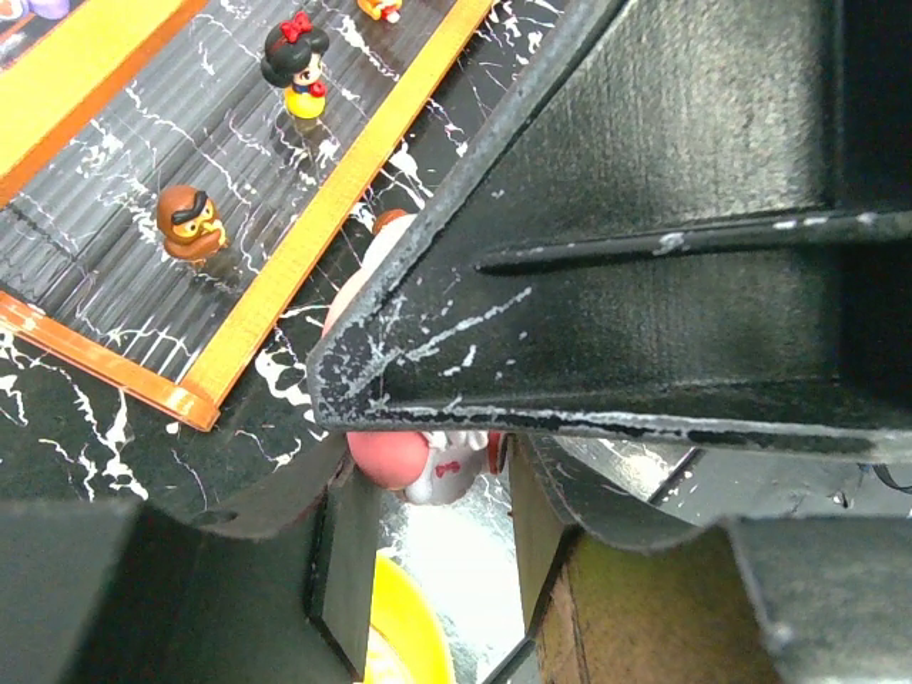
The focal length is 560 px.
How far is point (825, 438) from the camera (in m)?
0.06
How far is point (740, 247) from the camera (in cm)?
6.5
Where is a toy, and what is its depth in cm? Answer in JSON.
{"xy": [295, 49], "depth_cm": 28.8}
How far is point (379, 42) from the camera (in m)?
0.38
